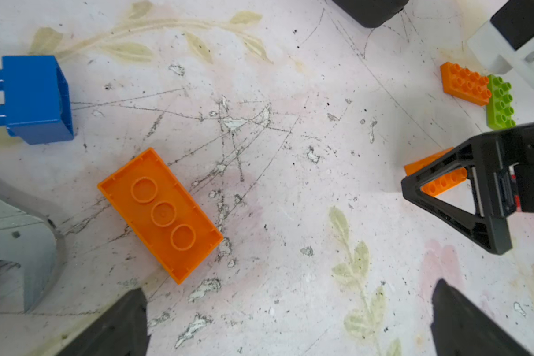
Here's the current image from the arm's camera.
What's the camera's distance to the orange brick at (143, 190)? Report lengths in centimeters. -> The orange brick at (143, 190) sits about 15.8 centimeters away.
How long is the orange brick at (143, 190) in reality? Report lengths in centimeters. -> Around 6.4 centimeters long.
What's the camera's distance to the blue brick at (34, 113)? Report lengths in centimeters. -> About 13.1 centimeters.
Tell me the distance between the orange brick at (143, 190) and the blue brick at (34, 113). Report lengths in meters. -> Roughly 0.057 meters in a straight line.
